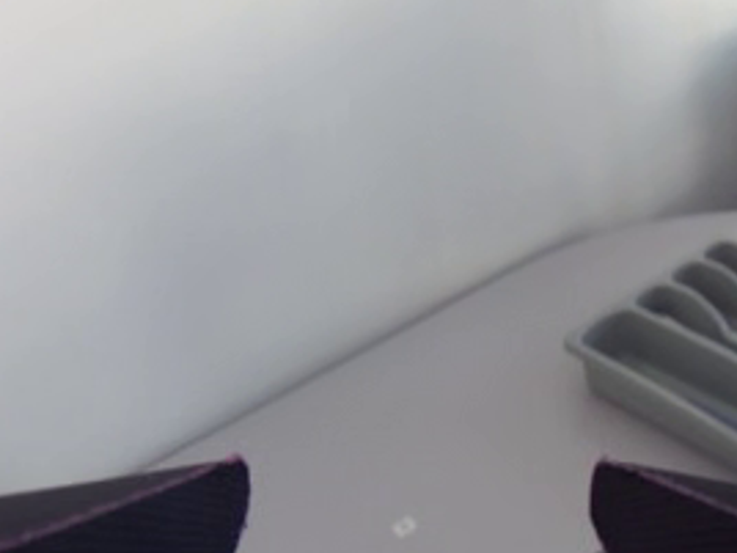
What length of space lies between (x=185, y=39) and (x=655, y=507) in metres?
0.607

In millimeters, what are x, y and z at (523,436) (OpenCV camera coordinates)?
(143, 147, 552)

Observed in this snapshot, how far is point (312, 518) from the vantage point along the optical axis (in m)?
0.526

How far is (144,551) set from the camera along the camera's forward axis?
0.227 ft

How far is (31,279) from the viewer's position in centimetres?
55.4

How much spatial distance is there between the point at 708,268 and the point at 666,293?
0.221 ft

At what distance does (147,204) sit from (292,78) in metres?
0.201

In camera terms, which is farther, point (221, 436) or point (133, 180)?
point (221, 436)

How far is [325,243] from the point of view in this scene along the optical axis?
2.332ft

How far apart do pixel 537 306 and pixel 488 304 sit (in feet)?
0.218

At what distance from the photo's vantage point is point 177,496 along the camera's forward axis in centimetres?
7.8

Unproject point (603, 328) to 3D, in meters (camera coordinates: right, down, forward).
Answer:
(0.231, 0.050, 0.583)

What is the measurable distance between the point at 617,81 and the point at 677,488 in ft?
3.076

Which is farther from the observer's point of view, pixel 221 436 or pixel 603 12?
pixel 603 12

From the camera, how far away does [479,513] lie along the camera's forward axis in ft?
1.587

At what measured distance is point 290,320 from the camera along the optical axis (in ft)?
2.338

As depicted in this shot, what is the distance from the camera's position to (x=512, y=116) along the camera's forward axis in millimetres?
797

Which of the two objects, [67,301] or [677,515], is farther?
[67,301]

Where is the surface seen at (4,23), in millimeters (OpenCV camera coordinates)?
(-342, -239, 477)

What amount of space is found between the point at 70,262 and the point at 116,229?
5.8 cm

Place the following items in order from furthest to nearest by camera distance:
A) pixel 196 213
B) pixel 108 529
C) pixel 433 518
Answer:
pixel 196 213, pixel 433 518, pixel 108 529

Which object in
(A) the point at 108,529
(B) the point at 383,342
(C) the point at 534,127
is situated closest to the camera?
(A) the point at 108,529

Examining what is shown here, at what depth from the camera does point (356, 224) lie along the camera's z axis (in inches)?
28.47
